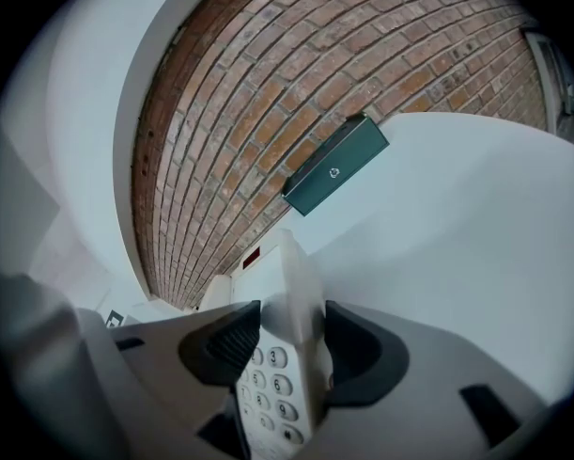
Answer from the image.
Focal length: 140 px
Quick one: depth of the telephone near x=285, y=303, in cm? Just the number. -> 8.8
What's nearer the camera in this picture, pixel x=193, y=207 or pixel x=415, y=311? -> pixel x=415, y=311
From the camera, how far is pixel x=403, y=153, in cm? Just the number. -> 17.8
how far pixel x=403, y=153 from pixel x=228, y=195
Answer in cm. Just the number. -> 52.4
